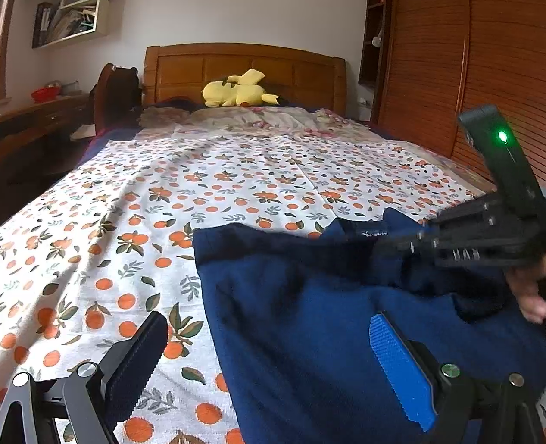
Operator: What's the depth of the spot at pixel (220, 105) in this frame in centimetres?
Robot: 150.6
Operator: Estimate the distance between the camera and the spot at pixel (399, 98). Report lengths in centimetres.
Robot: 140.5
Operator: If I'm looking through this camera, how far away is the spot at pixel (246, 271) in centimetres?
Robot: 24.8
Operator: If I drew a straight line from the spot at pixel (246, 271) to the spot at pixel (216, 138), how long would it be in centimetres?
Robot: 78.5
